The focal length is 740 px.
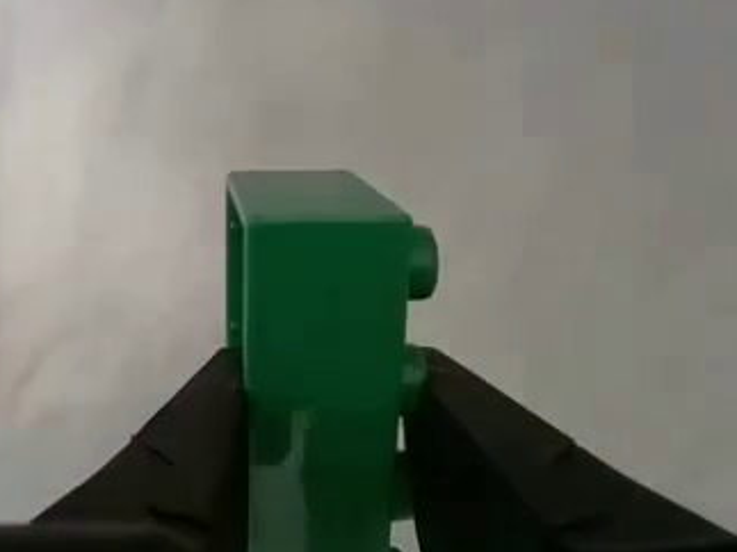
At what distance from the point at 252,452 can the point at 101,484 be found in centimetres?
2.4

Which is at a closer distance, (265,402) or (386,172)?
(265,402)

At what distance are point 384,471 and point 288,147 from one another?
120mm

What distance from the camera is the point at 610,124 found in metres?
0.24

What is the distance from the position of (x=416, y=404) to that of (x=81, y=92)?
0.13 m

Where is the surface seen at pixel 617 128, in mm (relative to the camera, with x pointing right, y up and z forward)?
(73, 45, 238)

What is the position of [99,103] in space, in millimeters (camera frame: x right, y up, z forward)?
(-67, 43, 176)

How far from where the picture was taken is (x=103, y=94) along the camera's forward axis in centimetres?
17.7

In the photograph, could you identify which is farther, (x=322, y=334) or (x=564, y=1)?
(x=564, y=1)

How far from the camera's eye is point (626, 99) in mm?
242

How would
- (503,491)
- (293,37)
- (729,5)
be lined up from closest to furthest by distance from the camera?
(503,491), (293,37), (729,5)

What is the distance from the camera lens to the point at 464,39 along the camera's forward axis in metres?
0.22

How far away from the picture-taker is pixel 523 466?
0.07 metres

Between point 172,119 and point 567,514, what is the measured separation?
148 mm

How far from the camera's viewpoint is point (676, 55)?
25.5 cm

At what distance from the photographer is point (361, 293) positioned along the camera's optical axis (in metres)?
0.09

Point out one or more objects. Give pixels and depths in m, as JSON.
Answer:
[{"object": "small green studded plastic brick", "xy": [316, 338], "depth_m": 0.086}]

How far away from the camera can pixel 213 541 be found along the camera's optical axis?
70 millimetres
